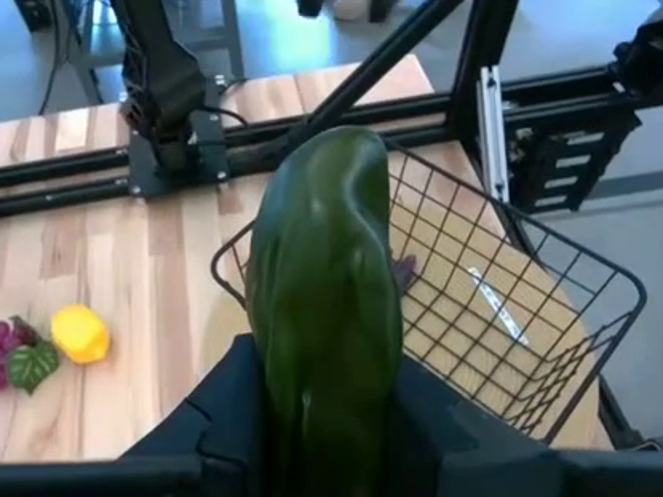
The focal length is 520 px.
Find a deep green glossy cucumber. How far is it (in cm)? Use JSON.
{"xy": [326, 282], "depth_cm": 7.7}
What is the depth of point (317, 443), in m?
0.082
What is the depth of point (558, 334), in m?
0.506
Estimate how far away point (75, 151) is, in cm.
71.8
